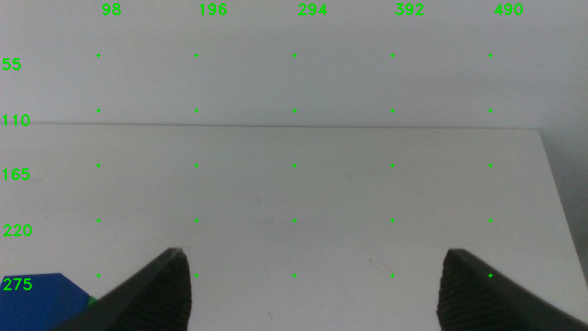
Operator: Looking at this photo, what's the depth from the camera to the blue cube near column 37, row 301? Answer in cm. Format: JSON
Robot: {"result_cm": 33.9}
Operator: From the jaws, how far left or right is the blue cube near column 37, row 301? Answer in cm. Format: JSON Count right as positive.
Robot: {"right_cm": -21.7}
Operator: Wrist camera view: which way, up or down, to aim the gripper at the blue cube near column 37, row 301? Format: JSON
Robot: {"result": "down"}
